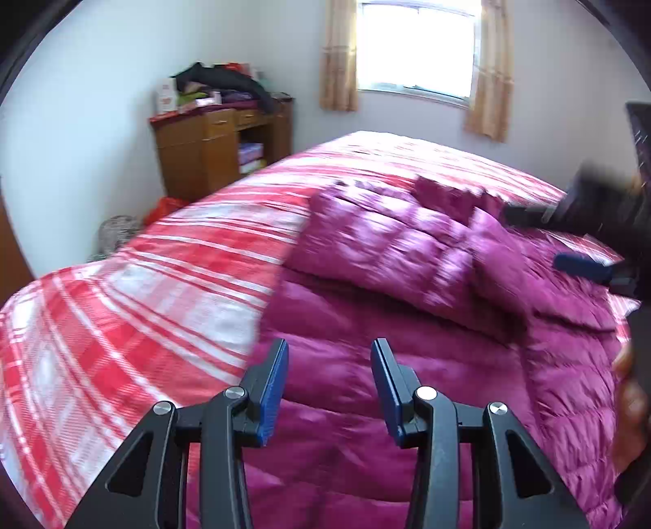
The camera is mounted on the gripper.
Prompt: Is the spot at (292, 87) located more distant from the camera compared to the spot at (240, 228)? True or false?
Response: true

Prompt: Camera distance of the spot at (144, 310)? A rough figure will do. Spell it out.
Response: twenty centimetres

Prompt: what depth is the spot at (418, 219) at
A rough figure will do. Spell it out.
Response: twenty-five centimetres

Prompt: Measure how much further back the spot at (473, 110) is relative to the spot at (332, 364). A rough figure will do. Spell it out.
Response: one hundred nineteen centimetres

Prompt: How far from the camera would you say the spot at (121, 340) is? A rough figure will do. Spell it out.
Response: seventeen centimetres

Prompt: how far apart the spot at (240, 228) and the spot at (418, 219)
A rough figure will do. Spell it out.
Response: twenty-one centimetres

